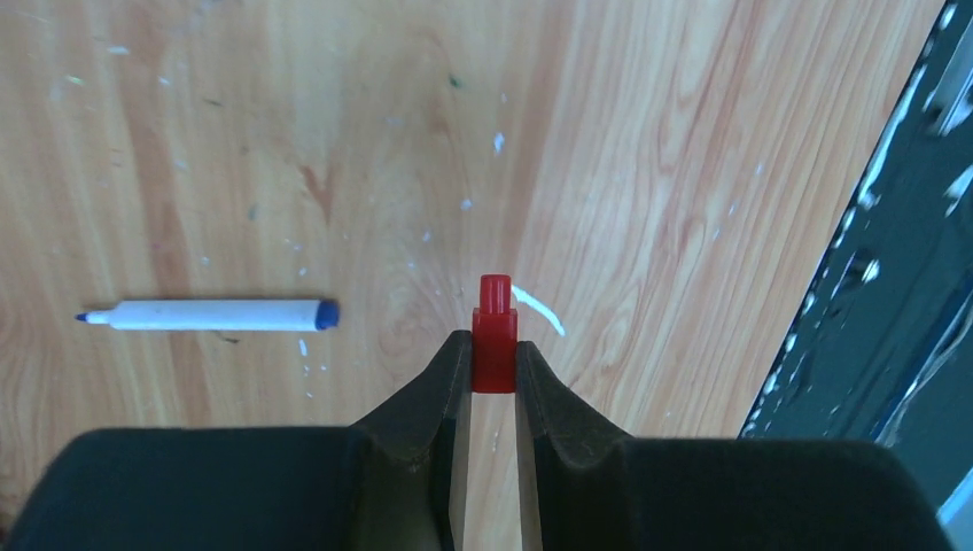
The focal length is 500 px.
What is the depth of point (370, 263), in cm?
20.3
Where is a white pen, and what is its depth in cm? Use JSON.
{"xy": [137, 315], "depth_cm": 20.4}
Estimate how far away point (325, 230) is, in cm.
19.6
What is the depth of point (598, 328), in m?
0.216
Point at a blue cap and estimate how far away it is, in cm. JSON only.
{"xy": [326, 320], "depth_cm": 20.6}
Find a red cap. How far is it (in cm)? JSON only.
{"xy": [495, 316], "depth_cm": 14.0}
